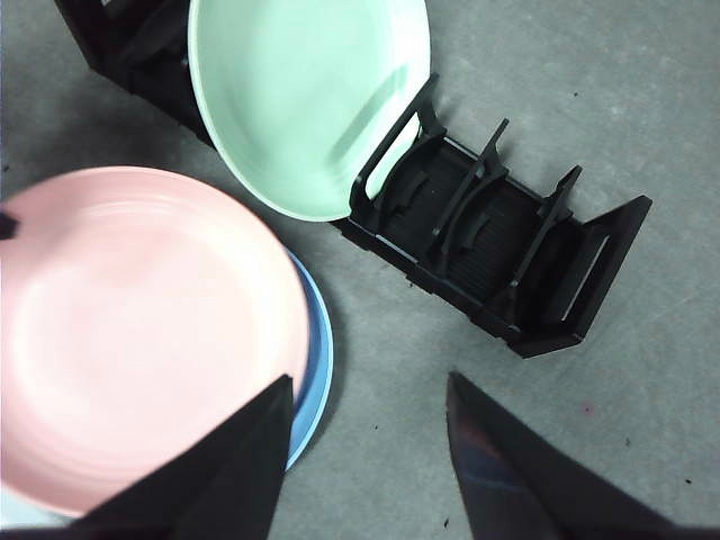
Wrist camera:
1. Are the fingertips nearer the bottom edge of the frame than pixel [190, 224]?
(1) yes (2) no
1
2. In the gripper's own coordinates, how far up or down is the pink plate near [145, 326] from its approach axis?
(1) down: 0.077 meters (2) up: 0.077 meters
1
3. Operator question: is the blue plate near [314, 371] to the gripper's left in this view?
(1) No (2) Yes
2
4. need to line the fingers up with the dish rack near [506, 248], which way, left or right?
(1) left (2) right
2
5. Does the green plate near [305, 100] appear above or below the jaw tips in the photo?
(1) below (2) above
2
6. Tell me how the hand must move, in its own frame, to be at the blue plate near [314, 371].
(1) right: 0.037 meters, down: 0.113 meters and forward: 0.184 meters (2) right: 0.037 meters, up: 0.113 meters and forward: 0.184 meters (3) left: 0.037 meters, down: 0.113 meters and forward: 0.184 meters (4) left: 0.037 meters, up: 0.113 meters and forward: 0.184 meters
3
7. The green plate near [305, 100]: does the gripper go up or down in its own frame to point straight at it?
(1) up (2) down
1
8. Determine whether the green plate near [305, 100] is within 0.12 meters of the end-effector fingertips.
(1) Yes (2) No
2
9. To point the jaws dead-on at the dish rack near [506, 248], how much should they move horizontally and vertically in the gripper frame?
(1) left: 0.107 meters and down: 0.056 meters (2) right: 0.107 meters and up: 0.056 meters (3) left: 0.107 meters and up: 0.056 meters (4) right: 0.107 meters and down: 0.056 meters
4
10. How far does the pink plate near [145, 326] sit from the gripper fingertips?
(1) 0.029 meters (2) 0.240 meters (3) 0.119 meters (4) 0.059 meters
2
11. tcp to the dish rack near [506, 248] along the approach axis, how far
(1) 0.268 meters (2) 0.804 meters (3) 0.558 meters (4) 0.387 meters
1
